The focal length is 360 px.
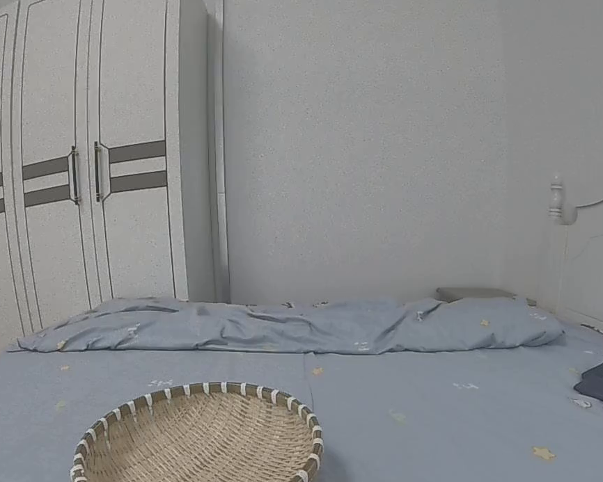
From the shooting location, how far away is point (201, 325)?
91.3 cm

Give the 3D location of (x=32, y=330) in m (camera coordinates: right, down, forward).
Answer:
(-1.238, 0.330, 1.383)

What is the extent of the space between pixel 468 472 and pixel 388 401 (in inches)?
8.65

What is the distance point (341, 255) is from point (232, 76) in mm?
1102

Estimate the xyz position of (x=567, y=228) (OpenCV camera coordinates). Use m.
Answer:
(1.071, -0.114, 1.310)

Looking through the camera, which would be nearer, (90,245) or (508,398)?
(508,398)

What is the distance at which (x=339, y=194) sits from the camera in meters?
1.93

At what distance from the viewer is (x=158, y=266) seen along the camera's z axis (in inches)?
55.34

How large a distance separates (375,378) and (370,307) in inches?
15.71

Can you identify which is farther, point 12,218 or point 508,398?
point 12,218

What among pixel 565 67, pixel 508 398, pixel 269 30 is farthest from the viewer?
pixel 269 30

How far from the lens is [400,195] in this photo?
192.8 cm

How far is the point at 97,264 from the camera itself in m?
1.39

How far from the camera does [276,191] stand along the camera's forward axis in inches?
75.68

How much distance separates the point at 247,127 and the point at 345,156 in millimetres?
519

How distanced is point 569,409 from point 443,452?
320 millimetres

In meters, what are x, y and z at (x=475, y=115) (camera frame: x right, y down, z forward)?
(0.939, -0.732, 1.931)

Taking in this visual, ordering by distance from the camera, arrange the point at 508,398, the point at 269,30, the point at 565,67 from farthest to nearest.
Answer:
the point at 269,30
the point at 565,67
the point at 508,398

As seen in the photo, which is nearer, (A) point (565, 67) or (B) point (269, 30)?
(A) point (565, 67)

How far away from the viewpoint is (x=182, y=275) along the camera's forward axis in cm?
141.1

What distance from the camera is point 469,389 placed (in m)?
0.61

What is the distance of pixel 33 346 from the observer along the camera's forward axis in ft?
2.87

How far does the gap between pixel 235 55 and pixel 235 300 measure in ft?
4.26
